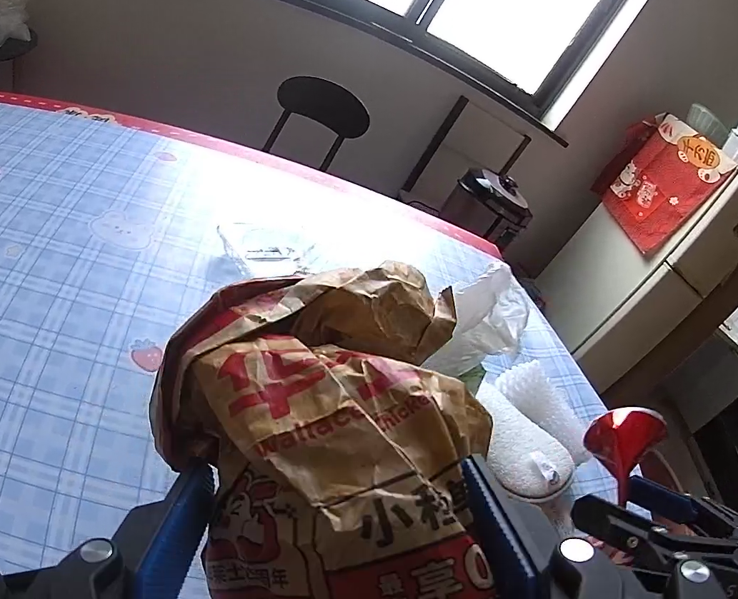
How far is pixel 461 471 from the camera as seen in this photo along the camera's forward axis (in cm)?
10.2

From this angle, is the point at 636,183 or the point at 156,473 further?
the point at 636,183

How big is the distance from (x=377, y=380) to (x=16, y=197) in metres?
0.428

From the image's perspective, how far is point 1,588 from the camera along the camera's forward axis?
4.7 centimetres

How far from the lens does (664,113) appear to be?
1443mm

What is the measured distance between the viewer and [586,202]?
1876 mm

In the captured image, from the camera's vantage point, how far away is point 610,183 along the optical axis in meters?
1.679

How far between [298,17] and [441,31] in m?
0.555

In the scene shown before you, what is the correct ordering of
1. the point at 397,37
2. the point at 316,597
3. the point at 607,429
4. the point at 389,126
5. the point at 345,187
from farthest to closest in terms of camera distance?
the point at 389,126 → the point at 397,37 → the point at 345,187 → the point at 607,429 → the point at 316,597

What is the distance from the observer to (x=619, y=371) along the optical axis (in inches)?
72.84

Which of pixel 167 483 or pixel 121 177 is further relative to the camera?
pixel 121 177

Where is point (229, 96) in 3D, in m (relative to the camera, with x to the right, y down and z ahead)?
(-0.415, -0.644, 1.217)

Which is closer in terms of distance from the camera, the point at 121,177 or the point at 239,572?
the point at 239,572

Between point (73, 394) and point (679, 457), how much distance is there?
336.5cm

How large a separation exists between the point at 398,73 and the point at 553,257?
1.250m

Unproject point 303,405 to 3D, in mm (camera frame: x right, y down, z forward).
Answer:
(-15, 25, 100)

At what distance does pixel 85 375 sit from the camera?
25.0 centimetres

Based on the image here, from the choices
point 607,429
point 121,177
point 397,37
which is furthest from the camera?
point 397,37

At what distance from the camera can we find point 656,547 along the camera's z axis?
0.437 ft

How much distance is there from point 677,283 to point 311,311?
182.1 centimetres

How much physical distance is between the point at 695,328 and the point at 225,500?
7.544ft

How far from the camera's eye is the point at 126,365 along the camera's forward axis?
0.897ft

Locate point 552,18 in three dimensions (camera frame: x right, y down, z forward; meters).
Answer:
(0.746, -1.148, 1.389)
